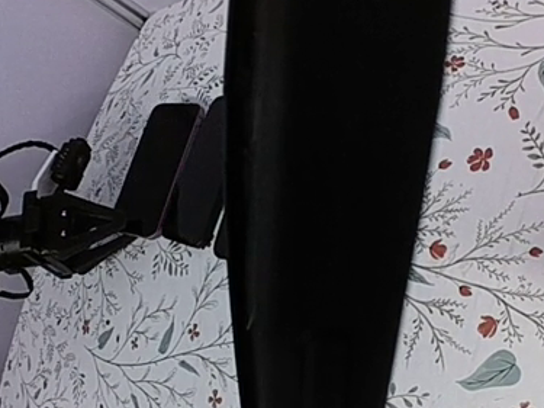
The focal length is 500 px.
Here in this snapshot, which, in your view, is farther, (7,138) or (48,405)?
(7,138)

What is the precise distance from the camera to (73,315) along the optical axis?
0.54 meters

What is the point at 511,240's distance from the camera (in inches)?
9.60

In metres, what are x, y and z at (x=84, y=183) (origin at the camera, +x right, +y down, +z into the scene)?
(-0.260, -0.032, 0.657)

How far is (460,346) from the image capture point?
0.24 metres

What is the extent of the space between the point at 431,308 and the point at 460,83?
0.15 meters

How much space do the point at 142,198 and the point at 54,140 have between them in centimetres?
35.1

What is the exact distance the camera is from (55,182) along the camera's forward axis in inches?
19.59

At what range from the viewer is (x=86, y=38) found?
30.30 inches

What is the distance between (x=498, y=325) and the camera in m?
0.23

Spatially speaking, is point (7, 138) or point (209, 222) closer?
point (209, 222)

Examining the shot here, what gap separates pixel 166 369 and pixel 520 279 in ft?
0.95

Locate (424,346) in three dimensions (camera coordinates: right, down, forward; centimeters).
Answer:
(8.3, 7.7, 25.4)

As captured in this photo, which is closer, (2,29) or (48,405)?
(48,405)

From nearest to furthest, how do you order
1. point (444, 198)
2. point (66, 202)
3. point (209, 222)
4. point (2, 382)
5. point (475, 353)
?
1. point (475, 353)
2. point (444, 198)
3. point (209, 222)
4. point (66, 202)
5. point (2, 382)

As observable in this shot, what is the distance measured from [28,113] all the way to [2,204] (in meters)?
0.29

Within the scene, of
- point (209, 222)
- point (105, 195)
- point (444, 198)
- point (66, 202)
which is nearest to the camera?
point (444, 198)

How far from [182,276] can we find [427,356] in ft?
0.79

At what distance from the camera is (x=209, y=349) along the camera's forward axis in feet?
1.21

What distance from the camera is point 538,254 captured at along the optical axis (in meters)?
0.23

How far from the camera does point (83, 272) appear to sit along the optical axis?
1.612 feet

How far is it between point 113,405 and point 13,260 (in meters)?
0.18

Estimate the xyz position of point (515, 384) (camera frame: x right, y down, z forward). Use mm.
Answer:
(120, 88, 212)
